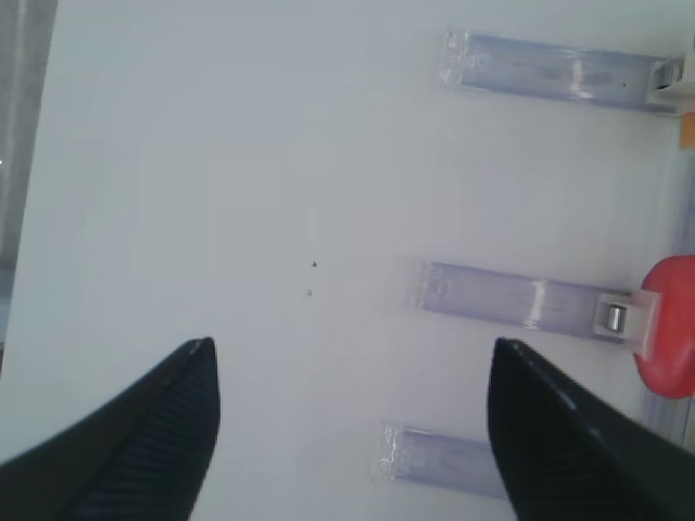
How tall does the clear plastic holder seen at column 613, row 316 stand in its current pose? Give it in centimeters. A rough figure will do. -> 5
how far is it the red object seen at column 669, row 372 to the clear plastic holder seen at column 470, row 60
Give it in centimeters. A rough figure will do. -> 22
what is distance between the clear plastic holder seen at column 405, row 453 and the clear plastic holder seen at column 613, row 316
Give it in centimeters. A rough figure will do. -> 16
